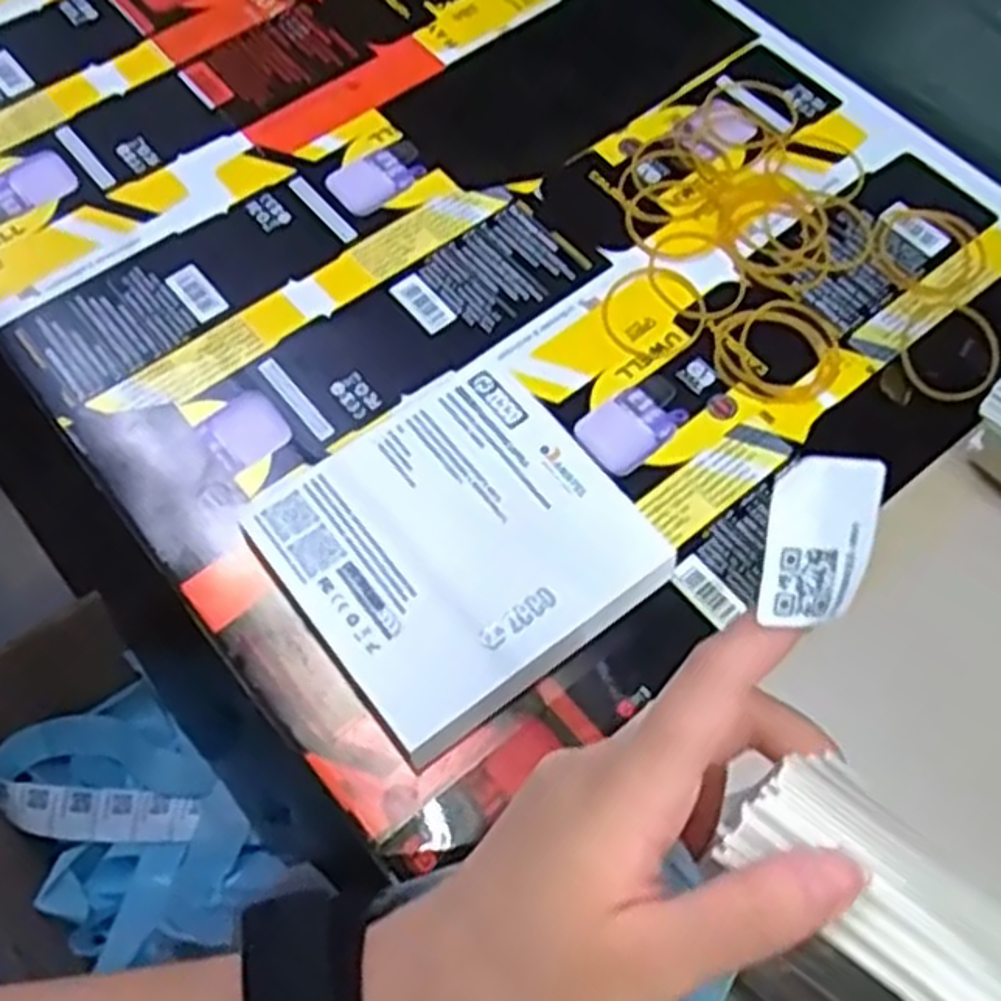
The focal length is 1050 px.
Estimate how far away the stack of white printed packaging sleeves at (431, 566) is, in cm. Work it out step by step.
Edge pixels: (324, 646), (583, 447)
Physical size ≈ 12.3 cm
Apparent size = √((583 − 324)² + (646 − 447)²) = 327 px
Distance = focal length × physical size ÷ apparent size = 1050 × 12.3 ÷ 327 = 39.5 cm
